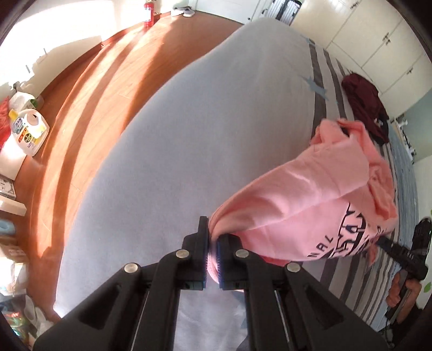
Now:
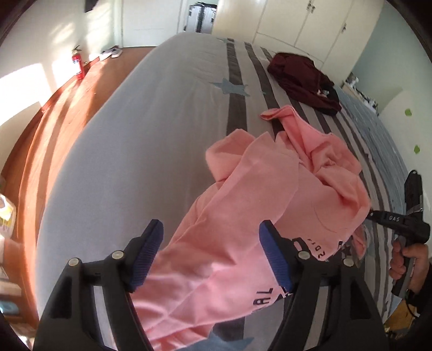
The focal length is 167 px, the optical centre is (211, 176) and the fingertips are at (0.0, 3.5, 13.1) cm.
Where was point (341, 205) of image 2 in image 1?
[375, 213]
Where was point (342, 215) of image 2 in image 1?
[376, 219]
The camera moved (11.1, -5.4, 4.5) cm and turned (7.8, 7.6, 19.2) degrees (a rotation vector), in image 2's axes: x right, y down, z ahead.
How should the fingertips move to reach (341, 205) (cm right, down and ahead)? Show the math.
Match in image 1: (375, 213)
Lens distortion: too large to triangulate
Depth ≈ 18.4 cm
Right of the camera ≈ 18.8 cm
Down from the camera ≈ 4.2 cm
From the fingertips = (right, down, depth) − fingertips = (18.8, 4.2, 18.4) − (0.0, 3.5, 13.1) = (18.8, 0.7, 5.3) cm
Between the fingers? no
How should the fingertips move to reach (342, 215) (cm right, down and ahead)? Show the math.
Match in image 1: (376, 219)
Lens distortion: too large to triangulate
Depth ≈ 17.2 cm
Right of the camera ≈ 18.1 cm
Down from the camera ≈ 5.4 cm
From the fingertips = (right, down, depth) − fingertips = (18.1, 5.4, 17.2) − (0.0, 3.5, 13.1) = (18.1, 1.9, 4.1) cm
Between the fingers? no
